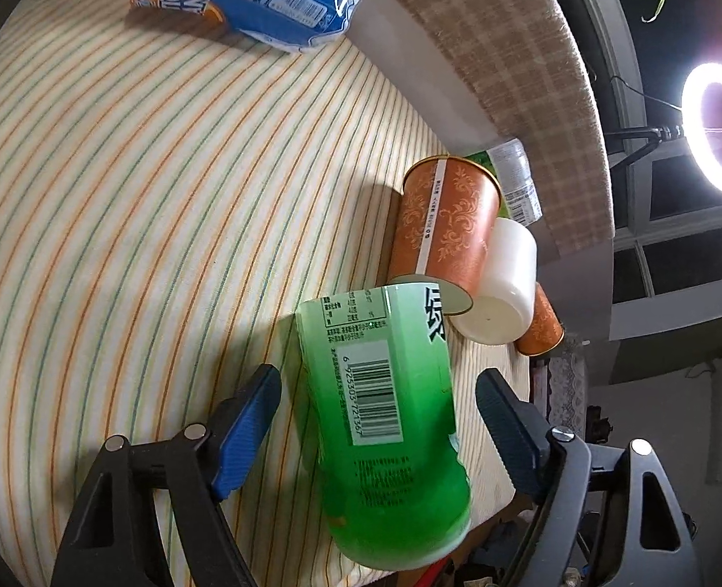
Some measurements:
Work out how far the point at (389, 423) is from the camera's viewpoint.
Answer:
That's 9.5 centimeters.
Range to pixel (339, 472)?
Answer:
Close to 9.7 centimeters.
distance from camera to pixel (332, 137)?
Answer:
Maybe 16.9 centimeters.
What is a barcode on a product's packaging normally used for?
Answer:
It is scanned to identify the product, for example at a checkout.
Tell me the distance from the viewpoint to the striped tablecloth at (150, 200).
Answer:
Roughly 8.7 centimeters from the viewpoint.
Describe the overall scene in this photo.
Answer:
A gripper with two dark jaws is positioned around a green bottle-like container on a striped cloth. Brownish-orange patterned cups, a white container and other packaging are nearby. A glowing ring light and window frames appear in the background on the right.
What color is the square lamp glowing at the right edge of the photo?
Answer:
It's white, but ring-shaped, not square.
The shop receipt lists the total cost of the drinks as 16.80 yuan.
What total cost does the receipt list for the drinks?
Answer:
The receipt lists a total cost of 16.80 yuan.
